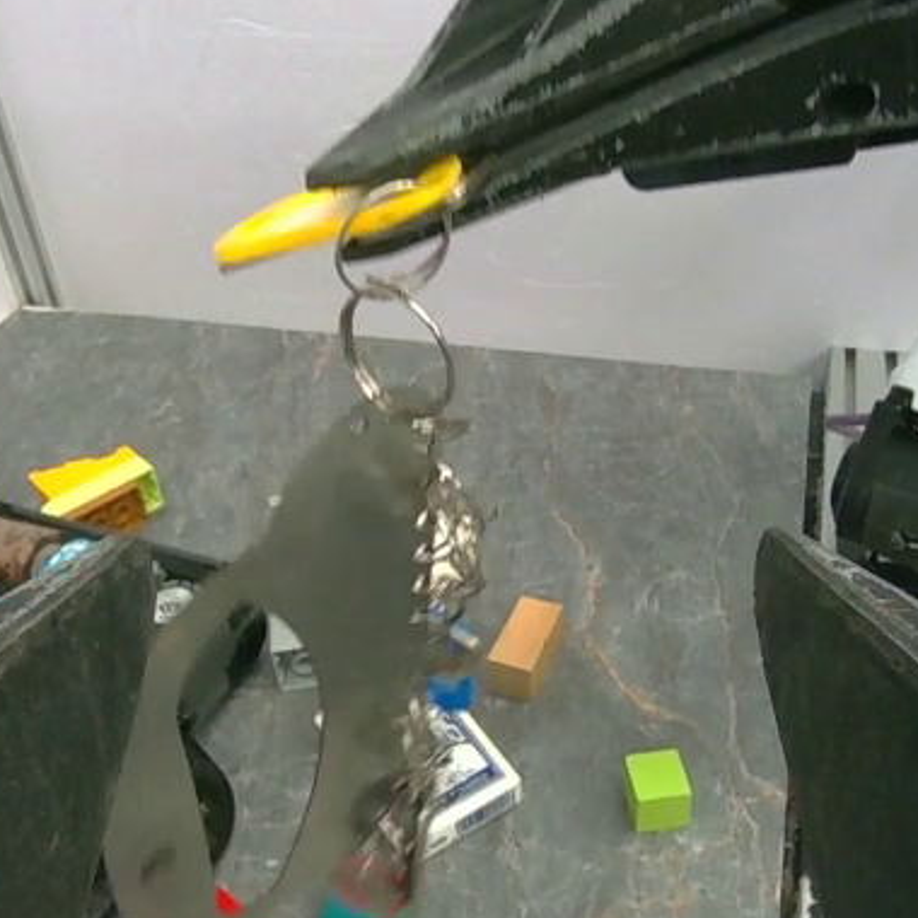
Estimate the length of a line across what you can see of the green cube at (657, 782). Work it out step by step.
Real size ≈ 3.4 cm
Endpoints: (654, 753), (663, 830)
Size in the image = √((663 − 654)² + (830 − 753)²) = 78 px
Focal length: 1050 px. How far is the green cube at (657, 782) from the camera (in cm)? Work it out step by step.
Distance from the camera = focal length × real size / size in the image = 1050 × 3.4 / 78 = 45.8 cm
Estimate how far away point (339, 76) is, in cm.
79.6
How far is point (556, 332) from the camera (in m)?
0.87
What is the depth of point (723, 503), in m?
0.67
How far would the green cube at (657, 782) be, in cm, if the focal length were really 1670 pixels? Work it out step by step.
Distance from the camera = focal length × real size / size in the image = 1670 × 3.4 / 78 = 72.8 cm
